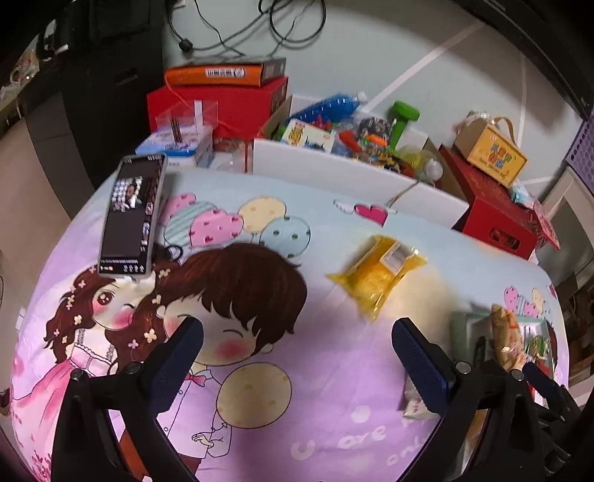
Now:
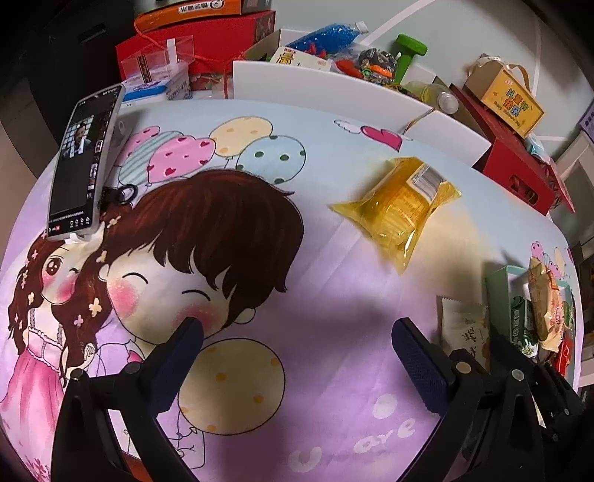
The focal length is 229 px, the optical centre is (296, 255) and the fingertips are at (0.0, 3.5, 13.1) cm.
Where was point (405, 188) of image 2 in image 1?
[377, 264]
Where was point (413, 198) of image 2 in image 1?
[383, 271]
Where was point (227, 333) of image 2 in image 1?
[254, 358]
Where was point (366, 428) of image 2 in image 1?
[347, 429]
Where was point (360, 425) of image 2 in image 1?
[343, 426]
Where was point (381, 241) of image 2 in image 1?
[360, 301]
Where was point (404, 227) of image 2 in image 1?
[375, 292]
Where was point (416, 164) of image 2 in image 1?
[389, 244]
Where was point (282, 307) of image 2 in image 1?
[291, 343]
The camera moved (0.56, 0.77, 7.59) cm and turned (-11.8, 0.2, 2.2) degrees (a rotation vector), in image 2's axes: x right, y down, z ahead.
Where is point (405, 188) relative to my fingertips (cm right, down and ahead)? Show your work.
In image 1: (377, 264)
Lens distortion: too large to triangulate
Estimated depth ≈ 13.8 cm
Right of the camera ≈ 7.4 cm
Down from the camera ≈ -4.5 cm
Offset = (right, down, depth) - fingertips = (7.4, -4.5, 13.8) - (0.0, 3.5, 13.1) = (7.4, -8.0, 0.7) cm
Is that point where the fingertips would close? no
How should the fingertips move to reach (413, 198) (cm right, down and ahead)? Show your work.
In image 1: (383, 271)
Lens distortion: too large to triangulate
Estimated depth ≈ 13.6 cm
Right of the camera ≈ 7.9 cm
Down from the camera ≈ -3.8 cm
Offset = (right, down, depth) - fingertips = (7.9, -3.8, 13.6) - (0.0, 3.5, 13.1) = (7.9, -7.3, 0.5) cm
Is that point where the fingertips would close? no
